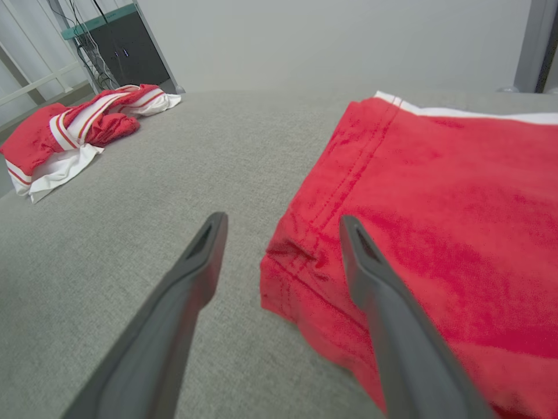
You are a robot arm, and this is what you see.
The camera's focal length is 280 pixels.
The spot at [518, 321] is 0.031 metres above the work surface.
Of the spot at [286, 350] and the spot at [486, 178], the spot at [486, 178] is higher.
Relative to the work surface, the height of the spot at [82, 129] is 0.028 metres.
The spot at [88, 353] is 0.000 metres above the work surface.
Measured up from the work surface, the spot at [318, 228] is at 0.045 metres.
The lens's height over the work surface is 0.132 metres.
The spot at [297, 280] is 0.036 metres above the work surface.
